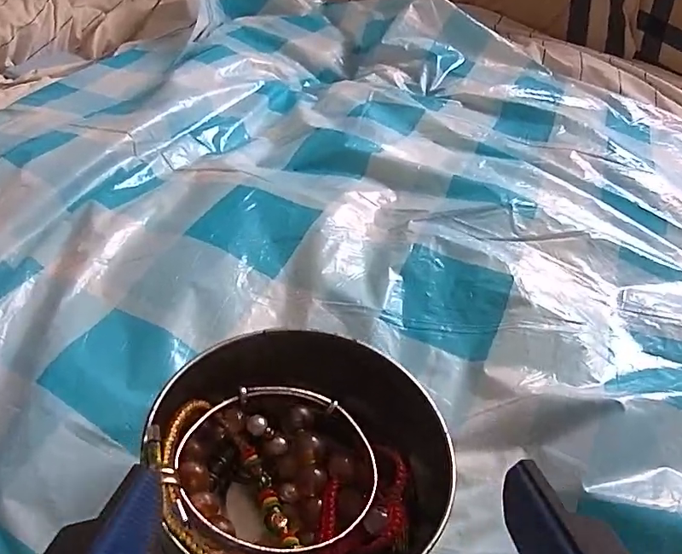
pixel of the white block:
White block not visible.
the round metal tin at pixel (420,401) distance from point (308,22):
60.4 centimeters.
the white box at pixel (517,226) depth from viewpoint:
No white box in view.
